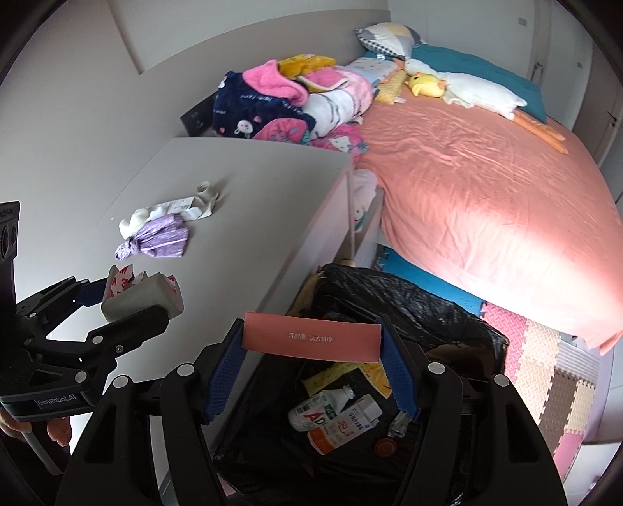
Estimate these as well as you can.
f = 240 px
Q: What distance is the plush duck at pixel (426, 84) from the camera at? Answer in a sentence.
A: Seen from the camera, the plush duck at pixel (426, 84) lies at a depth of 88.8 cm.
Q: Estimate how far the plush duck at pixel (426, 84) lies from the pink sheet at pixel (487, 187) in the physical scene. Answer in a sentence.
A: Between the pink sheet at pixel (487, 187) and the plush duck at pixel (426, 84), the distance is 72.6 cm.
Q: What distance is the black-lined trash bin at pixel (428, 308) from the camera at? Answer in a sentence.
A: The depth of the black-lined trash bin at pixel (428, 308) is 31.2 cm.
